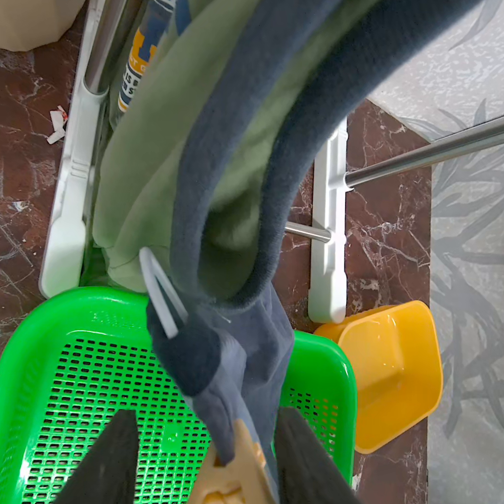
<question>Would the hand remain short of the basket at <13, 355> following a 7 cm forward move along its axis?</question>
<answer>yes</answer>
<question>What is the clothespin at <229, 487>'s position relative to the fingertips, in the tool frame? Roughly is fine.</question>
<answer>right by 1 cm, down by 1 cm, back by 1 cm</answer>
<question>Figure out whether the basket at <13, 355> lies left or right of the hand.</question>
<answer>left</answer>
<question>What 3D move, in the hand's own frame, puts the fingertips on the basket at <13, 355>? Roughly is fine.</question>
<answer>left by 14 cm, down by 8 cm, forward by 11 cm</answer>
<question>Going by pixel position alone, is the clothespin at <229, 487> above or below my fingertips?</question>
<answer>below</answer>
